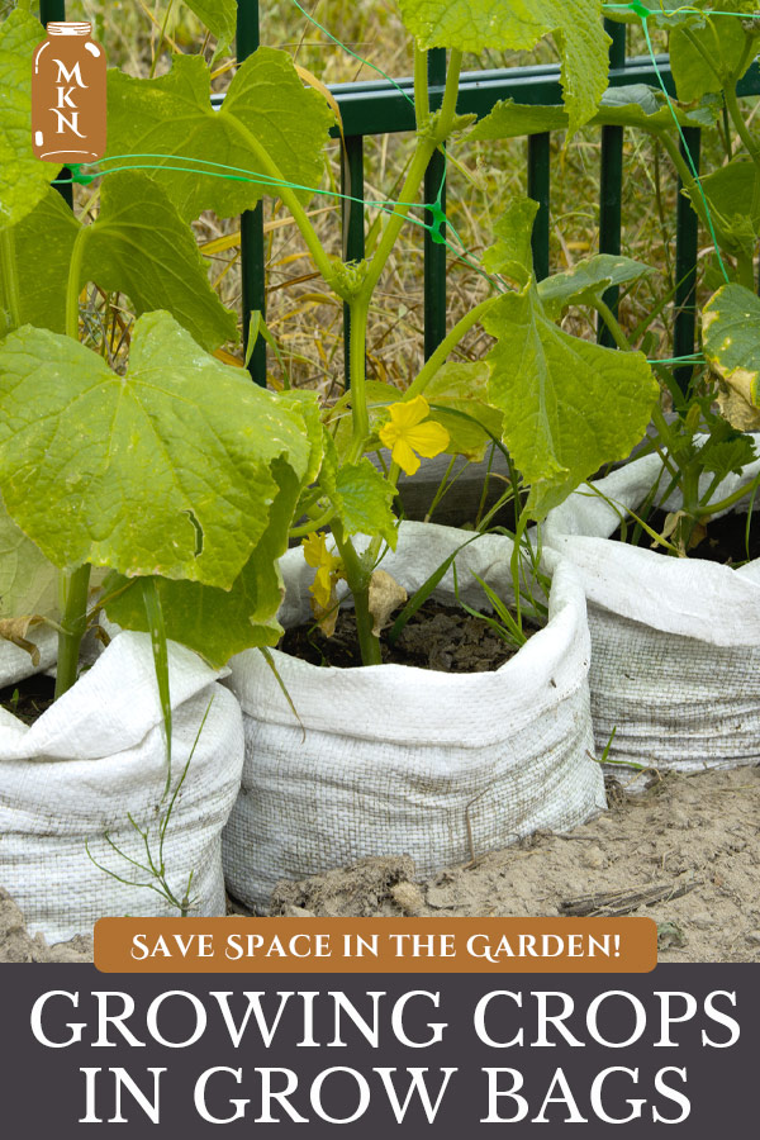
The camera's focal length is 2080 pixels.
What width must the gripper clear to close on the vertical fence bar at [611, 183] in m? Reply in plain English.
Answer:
The breadth of the vertical fence bar at [611, 183] is about 0.03 m.
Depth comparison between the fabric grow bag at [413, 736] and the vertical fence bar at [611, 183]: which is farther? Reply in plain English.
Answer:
Ranking the fabric grow bag at [413, 736] and the vertical fence bar at [611, 183] by depth, the farther comes out as the vertical fence bar.
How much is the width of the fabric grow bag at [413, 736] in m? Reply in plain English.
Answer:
The physical width of the fabric grow bag at [413, 736] comes out to 0.41 m.
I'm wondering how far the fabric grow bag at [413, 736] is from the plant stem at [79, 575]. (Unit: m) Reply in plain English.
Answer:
Measured point to point, the plant stem at [79, 575] and the fabric grow bag at [413, 736] are 0.36 m apart.
